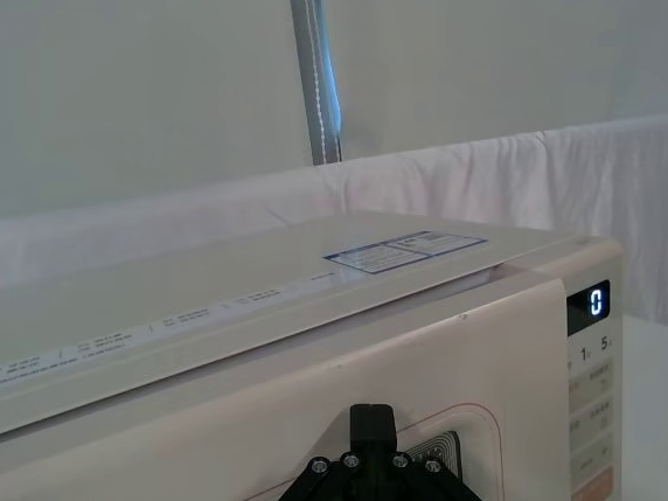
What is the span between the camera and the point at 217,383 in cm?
16.6

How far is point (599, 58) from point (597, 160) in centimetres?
45.4

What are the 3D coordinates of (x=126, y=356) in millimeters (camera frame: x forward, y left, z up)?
(196, 88, -45)

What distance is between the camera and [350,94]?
2.727ft

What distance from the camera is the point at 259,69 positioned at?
0.755 m

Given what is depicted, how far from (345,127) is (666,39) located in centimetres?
94.6

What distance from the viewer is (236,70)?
74.0 cm

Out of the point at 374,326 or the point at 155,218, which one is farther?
the point at 155,218

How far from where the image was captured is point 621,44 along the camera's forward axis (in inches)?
43.15

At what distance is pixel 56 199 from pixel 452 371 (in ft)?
2.140

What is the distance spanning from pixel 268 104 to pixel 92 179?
0.294 metres

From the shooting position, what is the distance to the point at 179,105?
712 millimetres

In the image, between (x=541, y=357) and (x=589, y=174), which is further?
(x=589, y=174)

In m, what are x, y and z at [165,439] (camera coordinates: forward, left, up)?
(0.146, 0.053, -0.060)

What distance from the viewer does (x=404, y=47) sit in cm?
85.8

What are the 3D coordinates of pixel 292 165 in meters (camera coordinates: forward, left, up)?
(0.801, 0.071, 0.147)

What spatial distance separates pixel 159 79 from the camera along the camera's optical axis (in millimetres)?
694

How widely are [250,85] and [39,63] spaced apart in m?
0.291

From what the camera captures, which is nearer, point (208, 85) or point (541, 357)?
point (541, 357)

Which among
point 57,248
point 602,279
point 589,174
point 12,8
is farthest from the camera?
point 589,174

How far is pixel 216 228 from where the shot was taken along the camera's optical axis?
504mm

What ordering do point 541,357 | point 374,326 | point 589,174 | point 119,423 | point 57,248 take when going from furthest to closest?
point 589,174 → point 57,248 → point 541,357 → point 374,326 → point 119,423

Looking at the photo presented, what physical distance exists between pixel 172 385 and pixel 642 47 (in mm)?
1386
